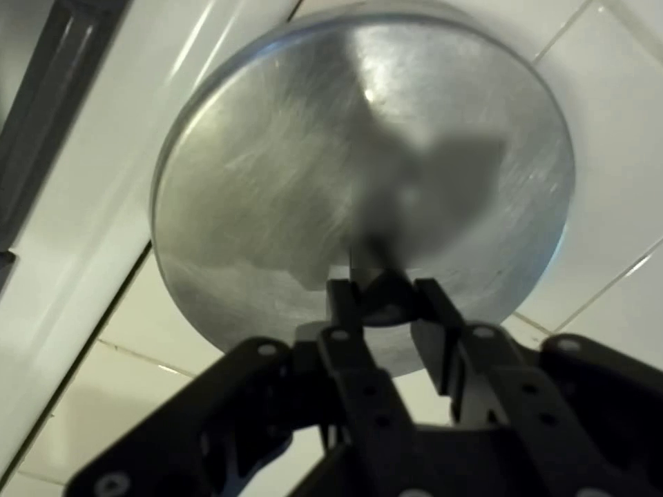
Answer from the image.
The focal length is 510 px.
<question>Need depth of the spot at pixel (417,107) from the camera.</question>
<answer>156 mm</answer>
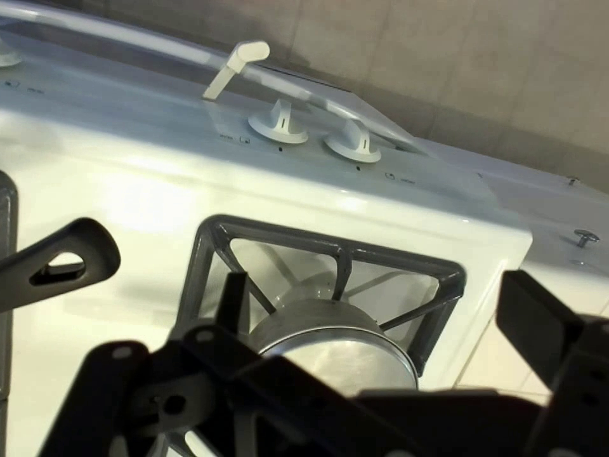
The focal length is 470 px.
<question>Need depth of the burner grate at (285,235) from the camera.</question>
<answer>404 mm</answer>
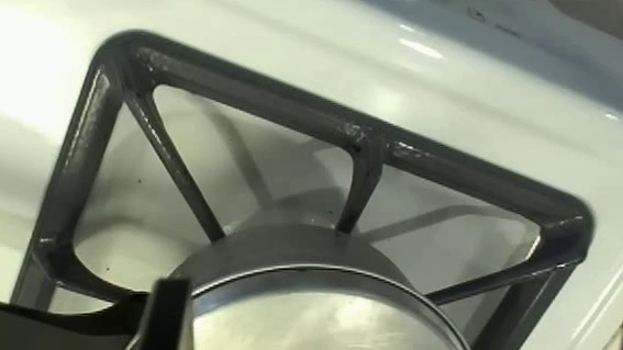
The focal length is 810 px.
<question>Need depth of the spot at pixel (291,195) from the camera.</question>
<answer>411 mm</answer>
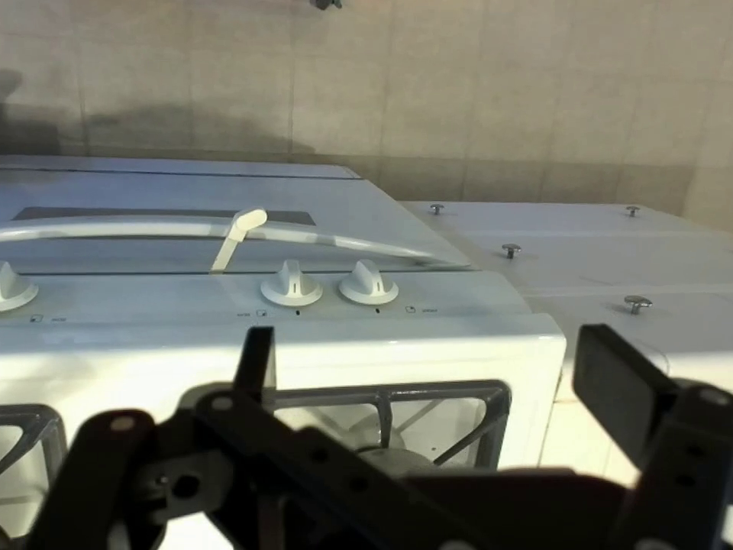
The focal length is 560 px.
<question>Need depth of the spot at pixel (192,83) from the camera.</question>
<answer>1219 mm</answer>
